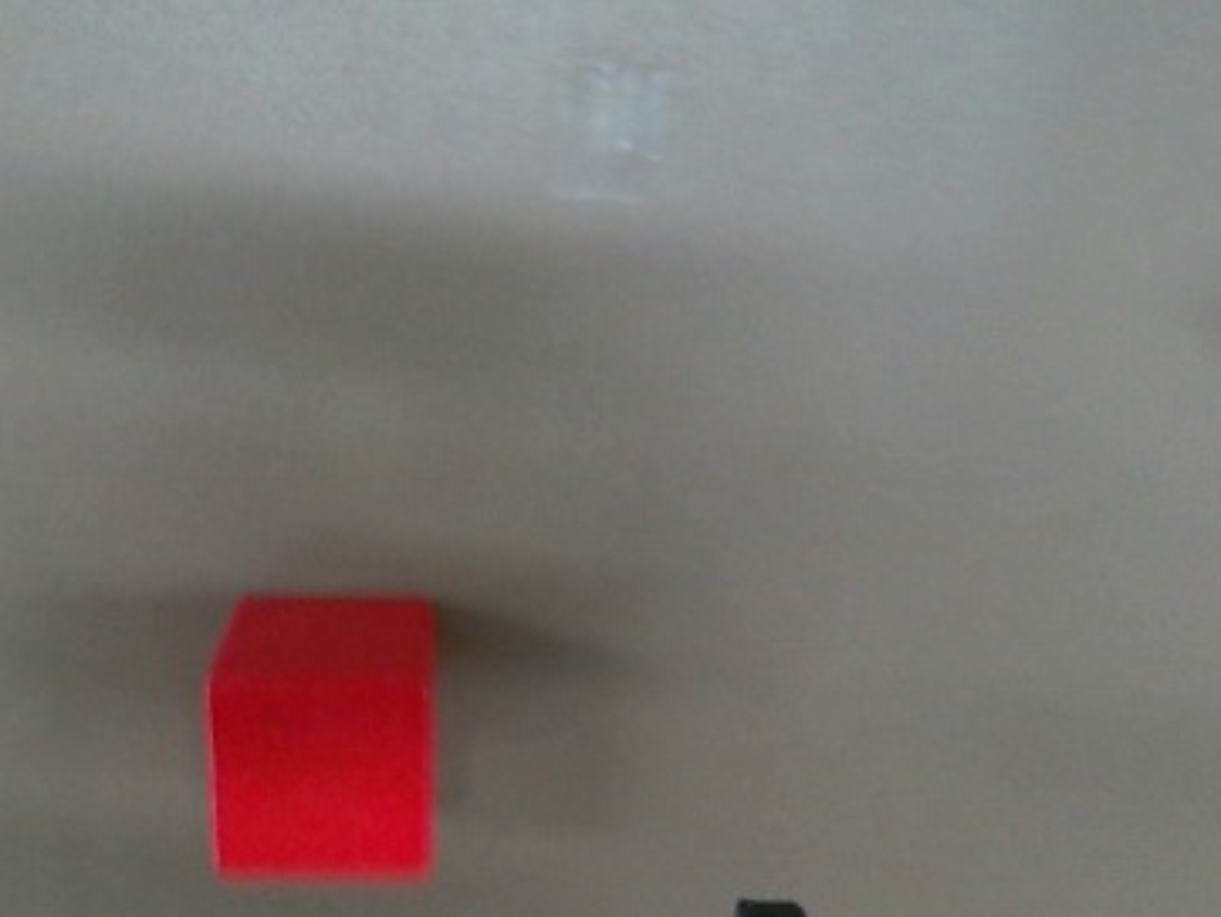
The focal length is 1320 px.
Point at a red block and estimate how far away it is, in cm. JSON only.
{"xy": [326, 735], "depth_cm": 28.3}
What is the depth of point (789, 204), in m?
0.302
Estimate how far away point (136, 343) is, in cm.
31.1
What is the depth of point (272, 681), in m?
0.281
